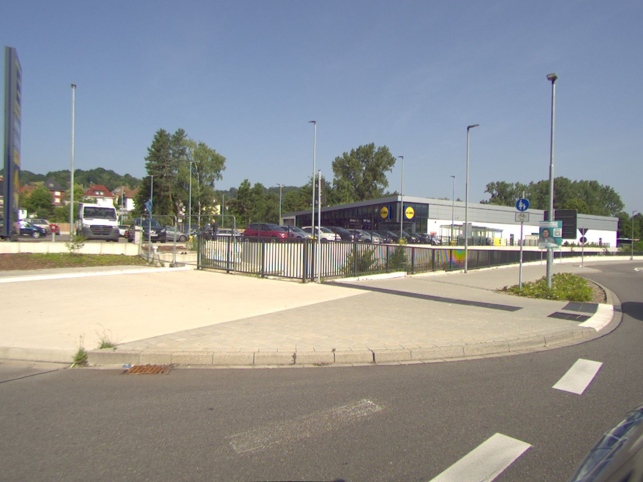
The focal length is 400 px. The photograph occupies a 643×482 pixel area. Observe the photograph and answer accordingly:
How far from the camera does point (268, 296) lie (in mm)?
9217

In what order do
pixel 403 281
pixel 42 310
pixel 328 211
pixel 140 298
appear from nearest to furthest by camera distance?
pixel 42 310
pixel 140 298
pixel 403 281
pixel 328 211

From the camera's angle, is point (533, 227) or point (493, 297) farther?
point (533, 227)

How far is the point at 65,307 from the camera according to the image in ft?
23.5

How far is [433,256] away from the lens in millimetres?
20139

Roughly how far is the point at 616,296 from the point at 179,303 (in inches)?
467

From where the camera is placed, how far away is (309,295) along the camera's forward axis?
9504 mm

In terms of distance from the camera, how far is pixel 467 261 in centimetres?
2284

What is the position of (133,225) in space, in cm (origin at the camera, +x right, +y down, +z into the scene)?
(-860, -69, 1775)

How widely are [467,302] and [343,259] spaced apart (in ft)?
64.9

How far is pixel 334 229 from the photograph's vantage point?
28.1m

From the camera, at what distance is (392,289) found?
11.0m

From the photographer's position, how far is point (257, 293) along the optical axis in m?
9.54

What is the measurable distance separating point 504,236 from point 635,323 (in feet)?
185

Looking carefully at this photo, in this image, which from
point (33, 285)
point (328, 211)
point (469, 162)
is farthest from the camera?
point (328, 211)

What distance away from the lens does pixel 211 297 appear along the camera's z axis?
8746mm

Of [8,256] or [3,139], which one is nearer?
[8,256]

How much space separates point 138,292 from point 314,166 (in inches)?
748

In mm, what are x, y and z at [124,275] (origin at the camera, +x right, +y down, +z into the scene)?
(-6161, 1043, 12106)

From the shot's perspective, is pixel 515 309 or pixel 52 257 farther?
pixel 52 257

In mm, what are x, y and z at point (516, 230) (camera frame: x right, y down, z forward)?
(35574, -1827, 75526)

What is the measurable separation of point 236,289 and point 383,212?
5280 centimetres

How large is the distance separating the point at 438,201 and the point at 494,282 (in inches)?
1924
